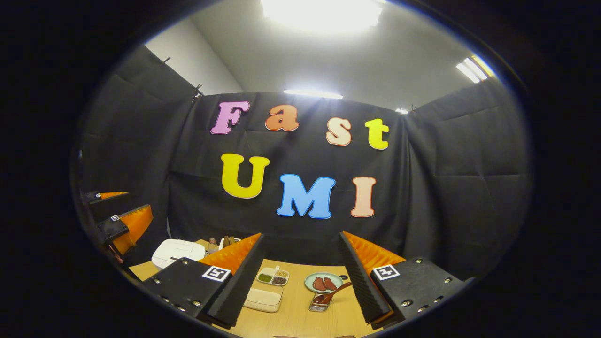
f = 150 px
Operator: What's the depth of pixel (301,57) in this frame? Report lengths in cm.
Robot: 163.5
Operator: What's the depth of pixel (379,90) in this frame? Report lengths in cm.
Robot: 206.4
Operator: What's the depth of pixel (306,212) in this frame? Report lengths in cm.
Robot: 91.3
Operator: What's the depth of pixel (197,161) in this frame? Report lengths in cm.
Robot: 85.5
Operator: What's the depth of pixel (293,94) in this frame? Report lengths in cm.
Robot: 102.7
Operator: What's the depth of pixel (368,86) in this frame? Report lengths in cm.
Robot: 202.6
